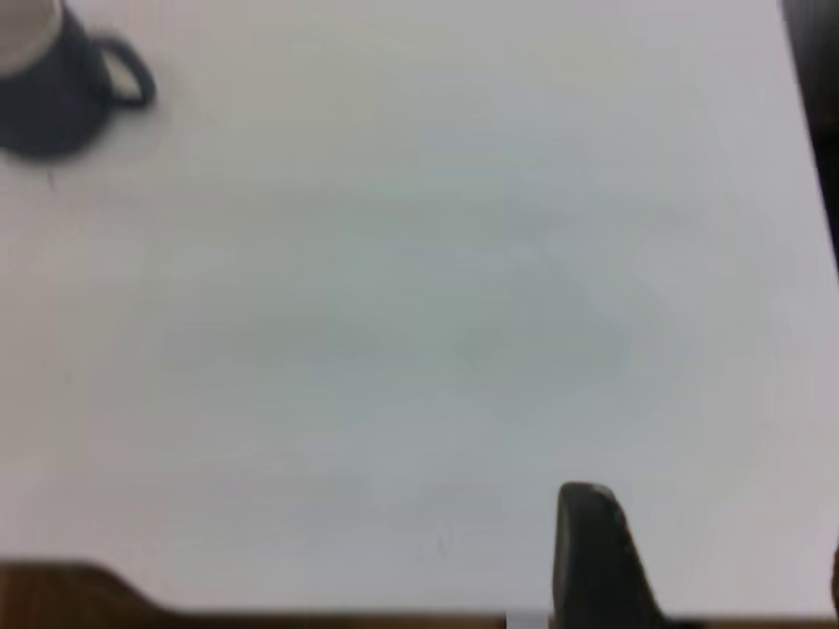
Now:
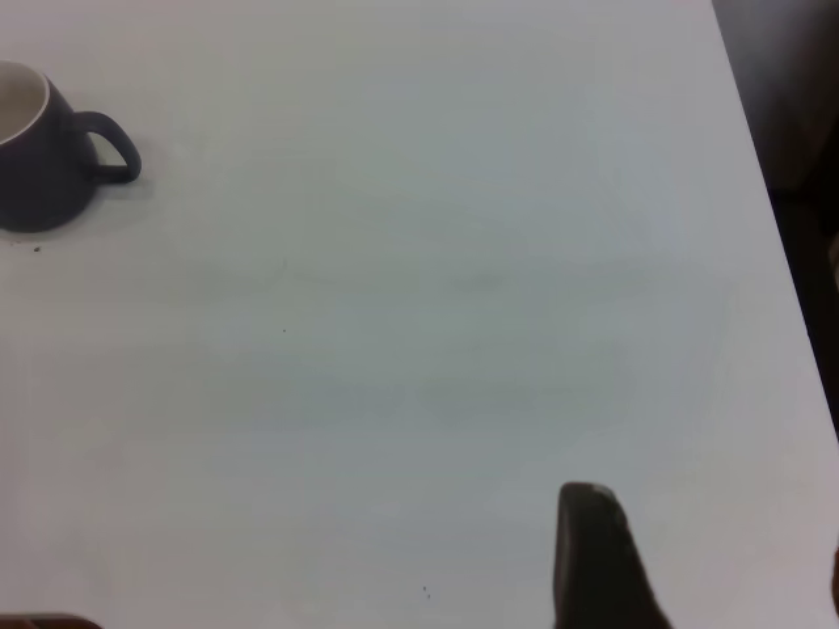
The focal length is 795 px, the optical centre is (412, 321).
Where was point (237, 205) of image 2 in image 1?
[256, 137]
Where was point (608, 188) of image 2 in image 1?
[647, 133]
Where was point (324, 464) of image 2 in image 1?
[339, 412]
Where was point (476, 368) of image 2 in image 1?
[499, 320]
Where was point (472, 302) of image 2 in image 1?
[498, 250]
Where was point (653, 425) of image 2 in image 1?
[679, 386]
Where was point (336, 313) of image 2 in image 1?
[355, 257]
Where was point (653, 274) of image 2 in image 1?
[689, 228]
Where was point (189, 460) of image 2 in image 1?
[202, 402]
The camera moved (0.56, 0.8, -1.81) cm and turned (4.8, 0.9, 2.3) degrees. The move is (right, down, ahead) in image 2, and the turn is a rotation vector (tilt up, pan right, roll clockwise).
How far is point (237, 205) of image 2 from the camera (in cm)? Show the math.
Match in image 1: (256, 137)
Lens distortion: small
Without the rotation = (256, 137) rotated by (-4.8, -0.9, -2.3) degrees = (240, 212)
Disparity in y = 212 - 205 = 7 px, too small to triangulate
Depth: about 56.7 cm
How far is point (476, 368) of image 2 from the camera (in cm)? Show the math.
Match in image 1: (499, 320)
Lens distortion: small
Without the rotation = (499, 320) rotated by (-4.8, -0.9, -2.3) degrees = (488, 383)
Disparity in y = 383 - 368 = 15 px
Pixels from centre = 383 - 321 = 62 px
Depth = (focal length * move down - pixels from centre * move ahead) / disparity = (795 * 0.8 - 62 * (-1.81)) / 15 = (636 - (-112.22)) / 15 = 748.22 / 15 = 49.9 cm
